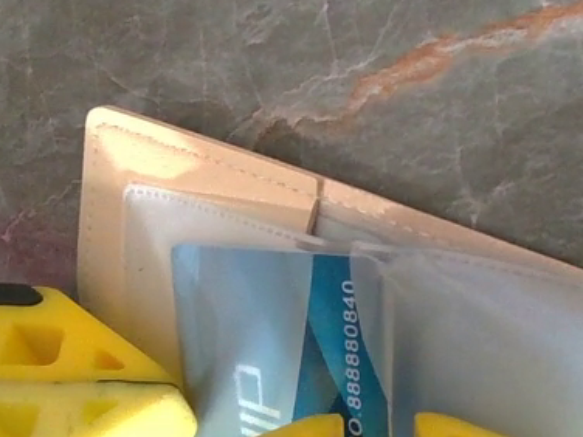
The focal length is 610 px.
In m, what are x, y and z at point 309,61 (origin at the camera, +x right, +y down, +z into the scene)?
(0.003, -0.029, 0.112)

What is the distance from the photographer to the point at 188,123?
134mm

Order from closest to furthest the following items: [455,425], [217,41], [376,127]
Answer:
[455,425] < [376,127] < [217,41]

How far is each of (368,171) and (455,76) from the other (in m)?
0.022

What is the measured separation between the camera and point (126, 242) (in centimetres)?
13.3

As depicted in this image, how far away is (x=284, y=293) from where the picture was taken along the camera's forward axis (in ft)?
0.342

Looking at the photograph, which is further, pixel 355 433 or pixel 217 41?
pixel 217 41

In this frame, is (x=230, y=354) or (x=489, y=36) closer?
(x=489, y=36)

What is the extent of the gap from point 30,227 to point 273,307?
98 mm

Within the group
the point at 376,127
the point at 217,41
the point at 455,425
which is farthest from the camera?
the point at 217,41

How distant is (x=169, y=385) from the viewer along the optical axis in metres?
0.118

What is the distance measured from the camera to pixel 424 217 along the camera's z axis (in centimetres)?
9.6

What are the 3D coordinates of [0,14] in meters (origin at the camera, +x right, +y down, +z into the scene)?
(-0.080, -0.057, 0.180)

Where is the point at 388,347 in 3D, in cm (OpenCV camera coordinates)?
(1.6, 2.1, 9.6)

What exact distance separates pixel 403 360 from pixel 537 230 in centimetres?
2.9

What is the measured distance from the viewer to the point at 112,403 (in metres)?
0.112

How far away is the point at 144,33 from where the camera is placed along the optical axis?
0.463 ft

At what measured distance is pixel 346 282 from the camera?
9.7 cm

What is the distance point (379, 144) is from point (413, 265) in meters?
0.022

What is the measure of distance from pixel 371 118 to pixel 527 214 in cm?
3.2

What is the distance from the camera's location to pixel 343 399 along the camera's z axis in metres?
0.098
